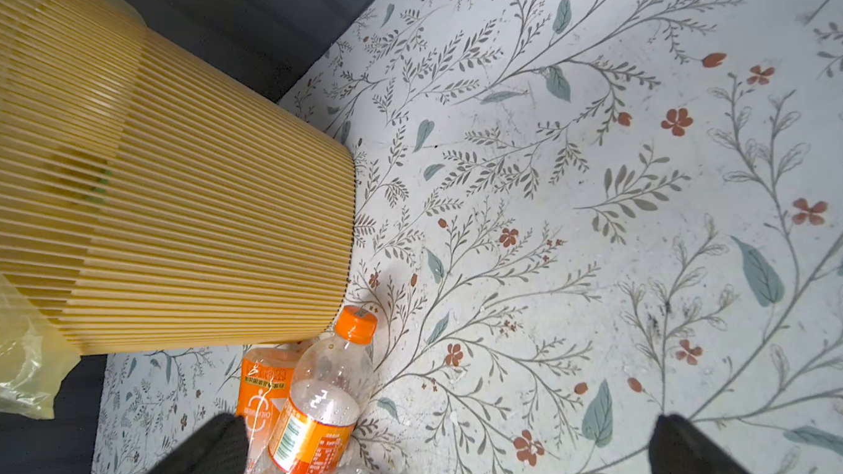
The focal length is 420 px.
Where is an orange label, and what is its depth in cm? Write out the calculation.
Pixel: (308, 444)
Edge pixels: (273, 431), (339, 457)
Size in pixels = √((339 − 273)² + (457 − 431)²) = 71 px
Actual size ≈ 5.2 cm
Distance = focal length × actual size / size in pixels = 420 × 5.2 / 71 = 30.8 cm
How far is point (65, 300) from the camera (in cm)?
23.2
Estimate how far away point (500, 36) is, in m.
0.36
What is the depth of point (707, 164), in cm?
23.7
